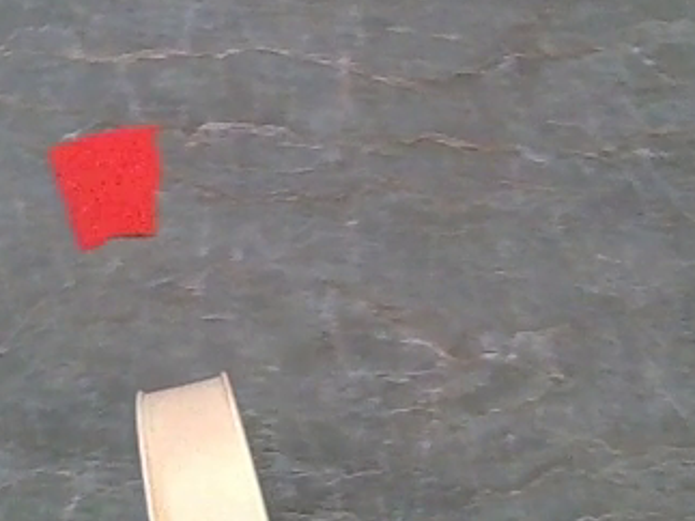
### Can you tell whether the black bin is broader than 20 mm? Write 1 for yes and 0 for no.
I don't see the black bin anywhere in the frame.

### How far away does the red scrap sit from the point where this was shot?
about 314 mm

